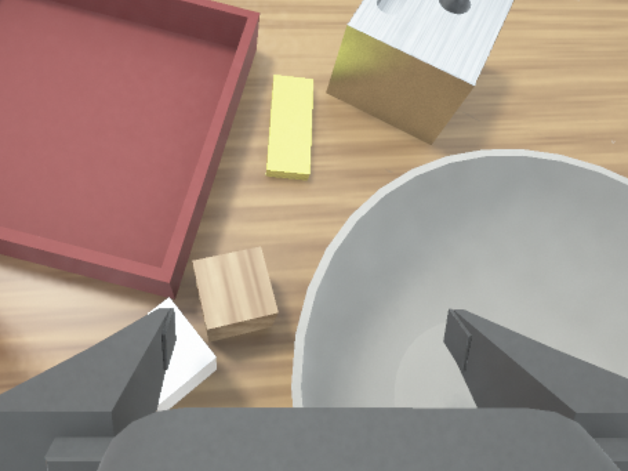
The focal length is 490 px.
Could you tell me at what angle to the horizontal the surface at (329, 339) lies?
Approx. 58 deg
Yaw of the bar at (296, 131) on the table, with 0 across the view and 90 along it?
Approx. 88 deg
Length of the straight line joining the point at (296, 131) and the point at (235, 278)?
Approx. 9.7cm
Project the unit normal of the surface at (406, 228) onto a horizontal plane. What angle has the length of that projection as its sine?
Approx. 60 deg
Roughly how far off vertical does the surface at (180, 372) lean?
Approx. 89 deg
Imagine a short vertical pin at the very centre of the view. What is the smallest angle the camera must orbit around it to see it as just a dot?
Approx. 24 deg
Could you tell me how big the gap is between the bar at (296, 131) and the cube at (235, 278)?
Approx. 5.1cm
